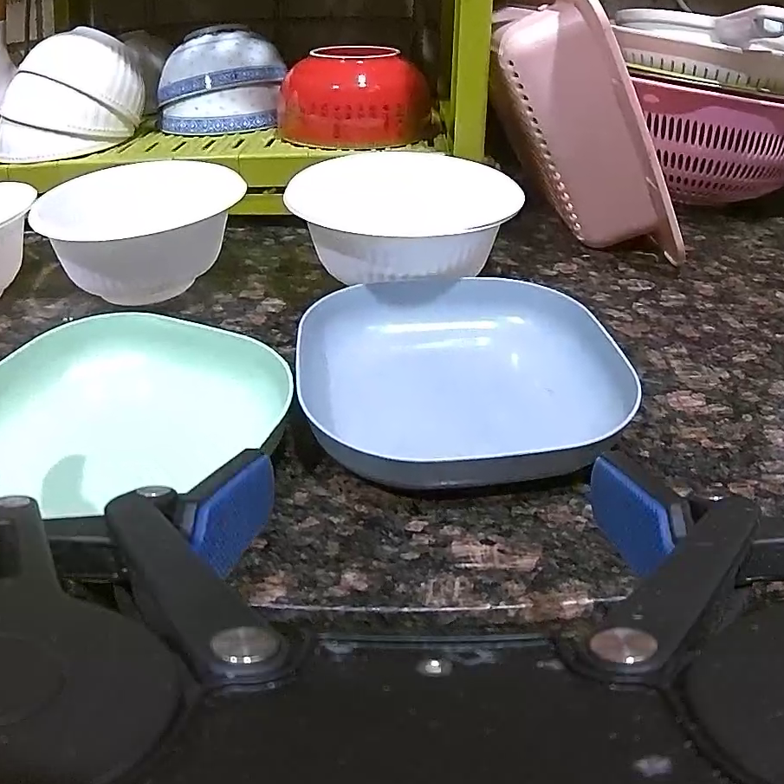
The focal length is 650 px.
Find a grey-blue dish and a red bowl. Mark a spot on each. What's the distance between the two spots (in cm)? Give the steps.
Grey-blue dish: at (476, 380), depth ≈ 28.3 cm
Red bowl: at (346, 94), depth ≈ 41.6 cm
Gap across the image ≈ 19.1 cm
Depth gap = 41.6 − 28.3 = 13.3 cm
Total distance = √(gap across the image² + depth gap²) = √(19.1² + 13.3²) = 23.3 cm
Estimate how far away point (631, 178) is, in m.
0.40
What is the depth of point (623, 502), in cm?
11.2
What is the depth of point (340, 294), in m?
0.30
